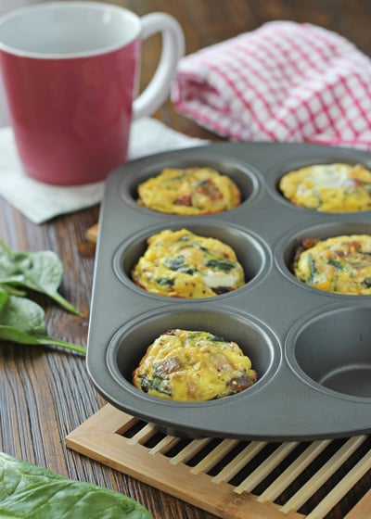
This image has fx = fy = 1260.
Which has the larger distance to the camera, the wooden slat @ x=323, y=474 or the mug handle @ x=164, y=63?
Of the wooden slat @ x=323, y=474 and the mug handle @ x=164, y=63, the one sitting further away is the mug handle.
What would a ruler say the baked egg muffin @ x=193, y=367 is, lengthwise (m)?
The actual length of the baked egg muffin @ x=193, y=367 is close to 0.055 m.
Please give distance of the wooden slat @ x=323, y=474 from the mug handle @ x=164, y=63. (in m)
distance from the wooden slat @ x=323, y=474 to the mug handle @ x=164, y=63 is roughly 0.355 m
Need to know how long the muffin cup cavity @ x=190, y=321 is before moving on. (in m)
The physical length of the muffin cup cavity @ x=190, y=321 comes to roughly 0.079 m.
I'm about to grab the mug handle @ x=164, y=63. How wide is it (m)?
To grasp the mug handle @ x=164, y=63, the gripper must open about 0.029 m.
